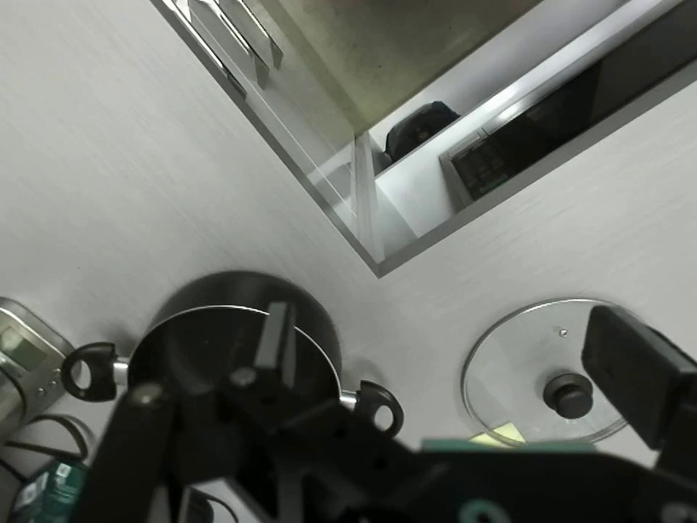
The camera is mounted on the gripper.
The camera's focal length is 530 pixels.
In the real scene, pixel 646,277 and pixel 591,418 are separated by 0.219 metres, point to point.
The distance separating pixel 459,49 and pixel 390,252 is roughly 0.914 metres.
Seen from the camera, pixel 591,418 lies at a depth of 0.734 metres.
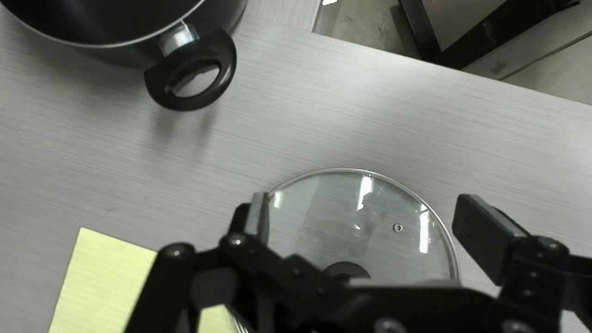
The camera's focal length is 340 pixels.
In the real scene, pixel 317,251 and pixel 547,161 are separated by 0.272 metres, point to point.
The distance separating pixel 549,218 and pixel 120,106 is roughly 0.503 metres.
Seen from the camera, pixel 547,161 lies at a depth of 0.373 metres.
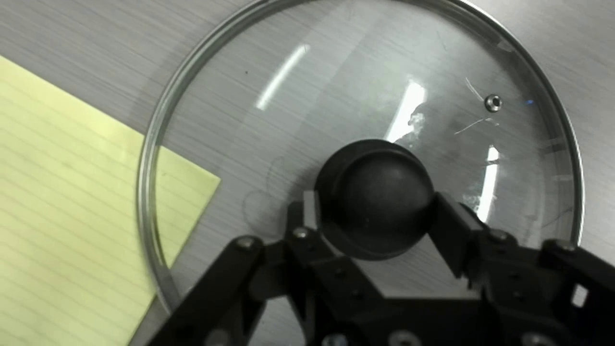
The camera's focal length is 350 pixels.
In the real scene, pixel 397,148 and pixel 90,214 are separated by 0.180 metres, point to point.
The distance separating pixel 481,141 and pixel 292,165 is roughly 0.115 metres.
Seen from the camera, pixel 189,57 lies at a depth of 0.216 metres.
